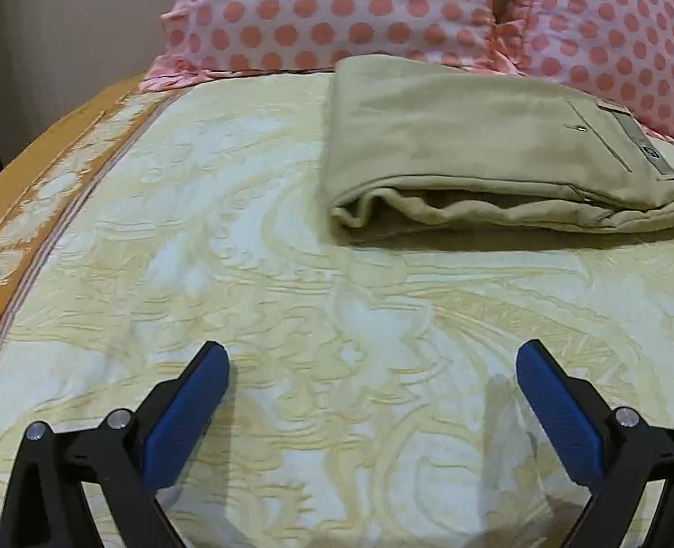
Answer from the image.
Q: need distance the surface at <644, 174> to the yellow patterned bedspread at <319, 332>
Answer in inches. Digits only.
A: 10.8
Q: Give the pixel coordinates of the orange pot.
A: Can't see any orange pot
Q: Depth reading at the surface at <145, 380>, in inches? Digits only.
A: 4.5
